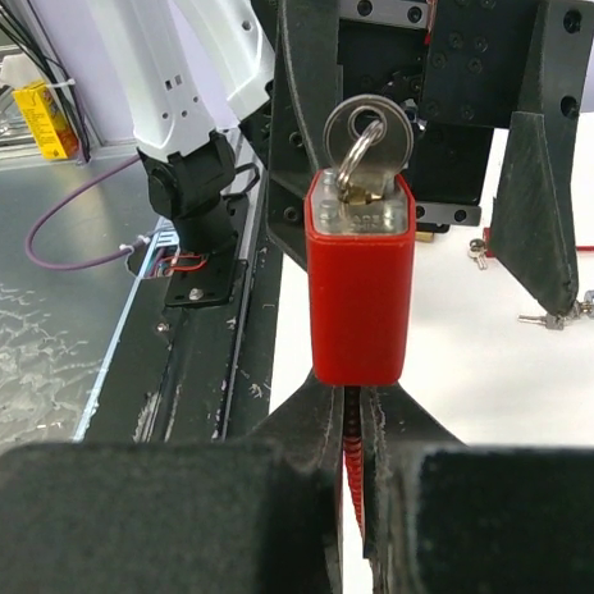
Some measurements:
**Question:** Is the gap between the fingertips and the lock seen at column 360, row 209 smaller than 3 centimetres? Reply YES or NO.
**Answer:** NO

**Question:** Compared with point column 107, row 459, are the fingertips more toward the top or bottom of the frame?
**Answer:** top

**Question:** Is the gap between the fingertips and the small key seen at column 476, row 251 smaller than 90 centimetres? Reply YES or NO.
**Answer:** YES

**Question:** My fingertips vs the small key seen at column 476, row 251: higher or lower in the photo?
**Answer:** lower

